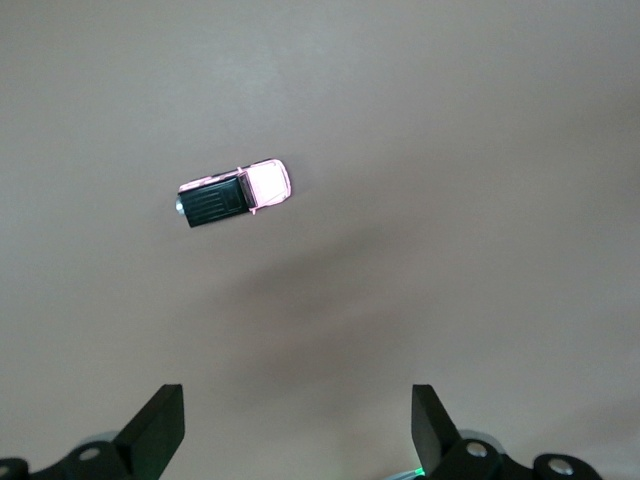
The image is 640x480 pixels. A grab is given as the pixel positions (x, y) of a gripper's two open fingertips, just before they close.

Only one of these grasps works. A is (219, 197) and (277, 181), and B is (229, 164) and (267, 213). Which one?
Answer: B

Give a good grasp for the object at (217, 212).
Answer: [[225, 164], [245, 218]]

